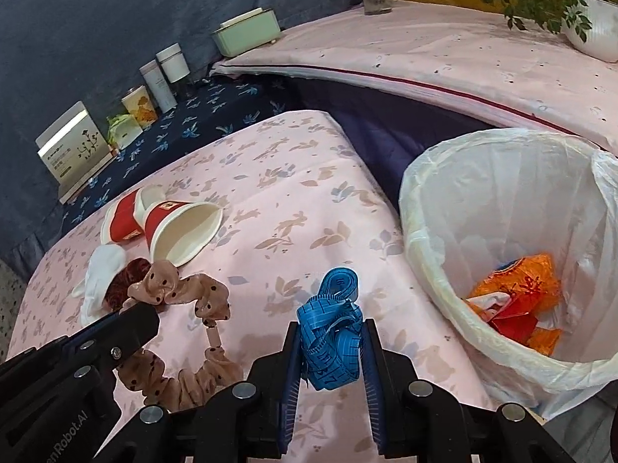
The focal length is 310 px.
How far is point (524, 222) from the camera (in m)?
0.325
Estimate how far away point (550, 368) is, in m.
0.124
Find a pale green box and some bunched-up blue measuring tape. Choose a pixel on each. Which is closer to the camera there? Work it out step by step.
Pale green box: at (246, 33), depth ≈ 70.4 cm
Bunched-up blue measuring tape: at (332, 329), depth ≈ 11.2 cm
Depths: 11.2 < 70.4
Closer: bunched-up blue measuring tape
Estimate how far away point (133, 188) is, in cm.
43.8
